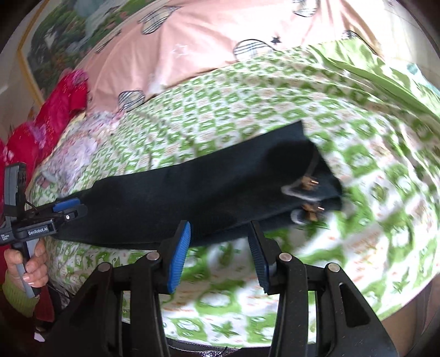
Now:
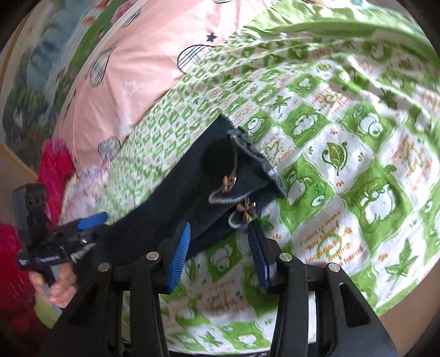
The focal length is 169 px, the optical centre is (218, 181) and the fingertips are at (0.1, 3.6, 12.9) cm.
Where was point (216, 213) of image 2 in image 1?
[287, 205]
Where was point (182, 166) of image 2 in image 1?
[242, 149]
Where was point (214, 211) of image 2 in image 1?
[285, 202]
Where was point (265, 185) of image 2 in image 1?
[336, 196]
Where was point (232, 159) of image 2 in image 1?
[307, 164]
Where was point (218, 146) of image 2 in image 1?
[295, 147]
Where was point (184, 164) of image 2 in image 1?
[245, 147]
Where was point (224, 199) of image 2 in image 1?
[301, 195]
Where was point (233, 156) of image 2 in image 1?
[309, 162]
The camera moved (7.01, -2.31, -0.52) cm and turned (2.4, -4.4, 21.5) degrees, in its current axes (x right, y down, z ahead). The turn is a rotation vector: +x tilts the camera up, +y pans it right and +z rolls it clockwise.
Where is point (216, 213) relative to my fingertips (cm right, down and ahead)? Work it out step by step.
Match in image 1: (287, 205)
Lens distortion: small
Without the rotation = (287, 205) rotated by (-2.4, 4.4, -21.5) degrees = (308, 183)
Parallax in x = 308 - 216 = 92 px
Pixels from centre = 308 - 218 = 90 px
Depth = (focal length * move right - pixels from centre * move ahead) / parallax = (169 * 7.01 - 90 * (-0.52)) / 92 = (1184.69 - (-46.8)) / 92 = 1231.49 / 92 = 13.4 cm
Right of the camera = (x - centre x) * depth / focal length = (216 - 218) * 13.4 / 169 = -0.2 cm
Down from the camera = (y - centre y) * depth / focal length = (213 - 181) * 13.4 / 169 = 2.5 cm
Offset = (right, down, depth) - fingertips = (-0.2, 2.5, 13.4) - (0.1, 3.6, 12.9) = (-0.3, -1.1, 0.5) cm
Between the fingers? maybe
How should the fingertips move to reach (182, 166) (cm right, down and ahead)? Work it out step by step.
Match in image 1: (242, 149)
Lens distortion: small
Without the rotation = (242, 149) rotated by (-2.4, 4.4, -21.5) degrees = (243, 147)
Parallax in x = 243 - 182 = 61 px
Pixels from centre = 243 - 218 = 25 px
Depth = (focal length * move right - pixels from centre * move ahead) / parallax = (169 * 7.01 - 25 * (-0.52)) / 61 = (1184.69 - (-13)) / 61 = 1197.69 / 61 = 19.6 cm
Right of the camera = (x - centre x) * depth / focal length = (182 - 218) * 19.6 / 169 = -4.2 cm
Down from the camera = (y - centre y) * depth / focal length = (166 - 181) * 19.6 / 169 = -1.7 cm
Offset = (right, down, depth) - fingertips = (-4.2, -1.7, 19.6) - (0.1, 3.6, 12.9) = (-4.3, -5.3, 6.7) cm
Between the fingers? no
